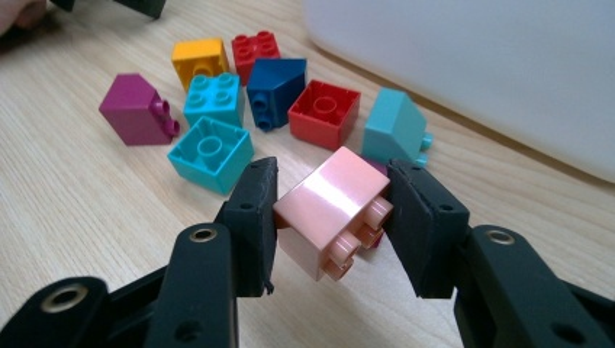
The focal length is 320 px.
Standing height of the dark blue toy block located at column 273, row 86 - 0.032 m.
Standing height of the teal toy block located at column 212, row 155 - 0.024 m.
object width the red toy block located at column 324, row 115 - 0.036 m.
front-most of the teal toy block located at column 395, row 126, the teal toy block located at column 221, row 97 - The teal toy block located at column 395, row 126.
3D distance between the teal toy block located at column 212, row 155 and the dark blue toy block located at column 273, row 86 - 0.051 m.
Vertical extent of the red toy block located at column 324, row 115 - 0.024 m.
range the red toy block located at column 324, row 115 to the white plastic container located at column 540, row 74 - 0.102 m.
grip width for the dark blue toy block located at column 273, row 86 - 0.030 m.
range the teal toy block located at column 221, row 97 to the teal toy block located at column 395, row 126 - 0.104 m.
